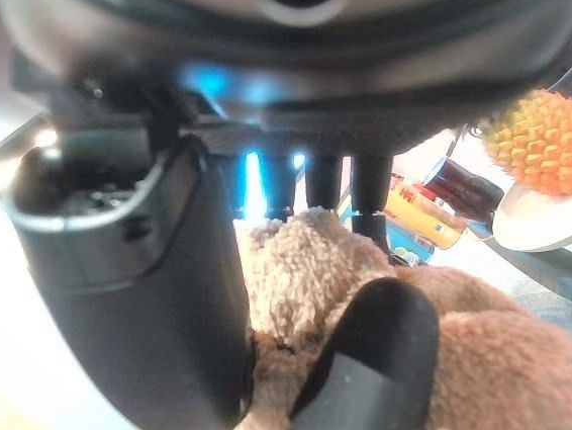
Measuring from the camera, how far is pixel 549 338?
6.8cm

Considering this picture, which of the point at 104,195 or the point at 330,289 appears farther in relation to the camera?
the point at 330,289

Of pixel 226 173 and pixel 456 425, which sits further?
pixel 226 173

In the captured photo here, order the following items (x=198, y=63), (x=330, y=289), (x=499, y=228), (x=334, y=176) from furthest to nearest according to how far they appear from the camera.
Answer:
(x=499, y=228) → (x=334, y=176) → (x=330, y=289) → (x=198, y=63)

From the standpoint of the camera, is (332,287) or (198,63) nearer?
(198,63)

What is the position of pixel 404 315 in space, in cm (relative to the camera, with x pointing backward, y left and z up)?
(-6.5, -2.6, -2.2)

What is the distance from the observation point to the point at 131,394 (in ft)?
0.210

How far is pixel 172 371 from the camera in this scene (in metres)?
0.062

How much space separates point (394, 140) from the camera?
0.075 meters

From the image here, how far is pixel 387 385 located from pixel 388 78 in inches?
2.27

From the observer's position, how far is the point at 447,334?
7.3cm

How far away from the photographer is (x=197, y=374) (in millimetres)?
64

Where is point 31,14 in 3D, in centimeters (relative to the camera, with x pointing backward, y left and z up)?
(-4.6, 3.6, 2.9)

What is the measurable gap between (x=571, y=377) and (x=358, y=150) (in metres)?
0.072

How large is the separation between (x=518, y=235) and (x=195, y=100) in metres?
0.404

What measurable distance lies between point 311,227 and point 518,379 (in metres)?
0.062

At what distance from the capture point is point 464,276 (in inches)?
3.41

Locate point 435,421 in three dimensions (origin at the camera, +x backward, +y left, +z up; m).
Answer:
(-0.064, -0.033, -0.046)

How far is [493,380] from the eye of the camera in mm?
65

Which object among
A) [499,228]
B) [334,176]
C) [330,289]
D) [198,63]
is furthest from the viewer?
[499,228]

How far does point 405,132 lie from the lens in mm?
67

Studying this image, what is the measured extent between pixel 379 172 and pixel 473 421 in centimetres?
9.4

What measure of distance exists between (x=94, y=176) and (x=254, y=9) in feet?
0.121
